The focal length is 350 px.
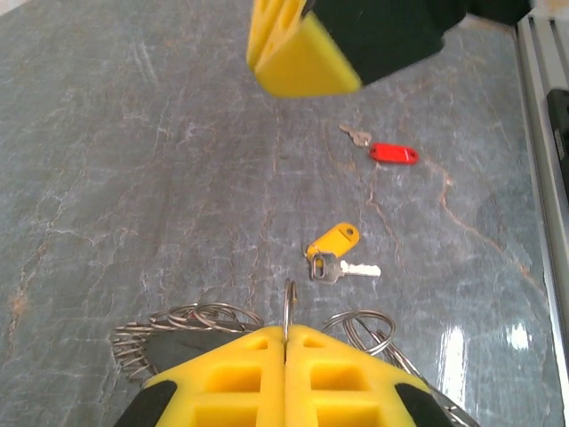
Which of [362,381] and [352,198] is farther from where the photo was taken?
[352,198]

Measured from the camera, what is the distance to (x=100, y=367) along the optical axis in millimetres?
219

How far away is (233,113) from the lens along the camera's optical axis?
0.38 m

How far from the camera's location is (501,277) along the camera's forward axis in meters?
0.26

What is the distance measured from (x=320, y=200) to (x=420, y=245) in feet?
0.29

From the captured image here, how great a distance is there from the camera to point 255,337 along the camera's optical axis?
0.08 metres

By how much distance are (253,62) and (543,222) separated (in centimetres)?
29.0

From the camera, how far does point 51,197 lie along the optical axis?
29.9 cm

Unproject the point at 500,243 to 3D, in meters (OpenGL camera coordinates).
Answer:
(0.180, -0.024, -0.283)

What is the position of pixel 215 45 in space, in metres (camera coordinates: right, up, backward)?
(-0.086, 0.223, -0.461)

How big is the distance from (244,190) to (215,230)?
0.05m

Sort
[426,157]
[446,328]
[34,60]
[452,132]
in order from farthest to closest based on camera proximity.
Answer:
[34,60] > [452,132] > [426,157] > [446,328]

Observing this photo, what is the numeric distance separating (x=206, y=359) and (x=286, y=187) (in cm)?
24.8

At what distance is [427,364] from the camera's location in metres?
0.23

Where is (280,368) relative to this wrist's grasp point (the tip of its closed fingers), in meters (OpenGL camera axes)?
(-0.001, 0.004, 0.025)

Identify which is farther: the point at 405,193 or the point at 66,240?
the point at 405,193

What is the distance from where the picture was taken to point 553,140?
0.36m

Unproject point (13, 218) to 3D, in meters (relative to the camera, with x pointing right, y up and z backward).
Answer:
(-0.220, -0.003, -0.286)

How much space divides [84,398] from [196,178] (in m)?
0.18

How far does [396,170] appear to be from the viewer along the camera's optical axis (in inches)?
13.00

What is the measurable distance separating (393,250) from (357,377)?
220 millimetres

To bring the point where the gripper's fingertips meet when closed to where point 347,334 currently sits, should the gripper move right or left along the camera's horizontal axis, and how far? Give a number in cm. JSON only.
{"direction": "right", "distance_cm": 4.5}

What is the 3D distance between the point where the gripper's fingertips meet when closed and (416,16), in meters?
0.11

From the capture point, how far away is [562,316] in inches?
9.80

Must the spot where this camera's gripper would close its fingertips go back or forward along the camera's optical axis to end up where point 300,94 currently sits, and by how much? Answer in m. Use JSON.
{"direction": "forward", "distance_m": 0.045}

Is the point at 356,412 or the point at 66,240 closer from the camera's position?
the point at 356,412

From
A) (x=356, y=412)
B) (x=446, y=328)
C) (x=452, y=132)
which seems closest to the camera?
(x=356, y=412)
